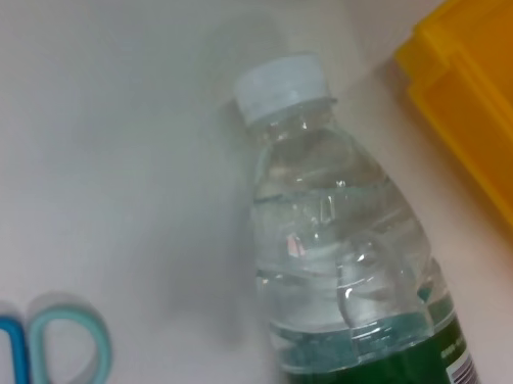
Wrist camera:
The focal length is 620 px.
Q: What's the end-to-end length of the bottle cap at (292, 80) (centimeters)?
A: roughly 3.0 cm
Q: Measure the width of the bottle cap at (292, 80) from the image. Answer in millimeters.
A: roughly 16 mm
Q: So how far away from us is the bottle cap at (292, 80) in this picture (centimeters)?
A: roughly 20.0 cm
